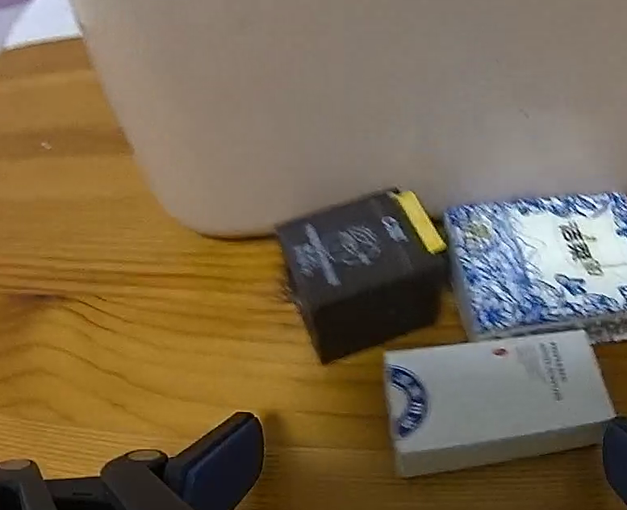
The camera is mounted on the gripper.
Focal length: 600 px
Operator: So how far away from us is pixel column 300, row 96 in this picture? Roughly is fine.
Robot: 15cm
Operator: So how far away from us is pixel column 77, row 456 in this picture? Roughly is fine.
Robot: 17cm
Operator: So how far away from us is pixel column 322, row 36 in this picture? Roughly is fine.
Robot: 14cm
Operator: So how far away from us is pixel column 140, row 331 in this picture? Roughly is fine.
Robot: 20cm
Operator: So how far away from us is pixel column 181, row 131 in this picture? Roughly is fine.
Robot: 16cm
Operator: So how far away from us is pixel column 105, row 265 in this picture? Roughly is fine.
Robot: 22cm
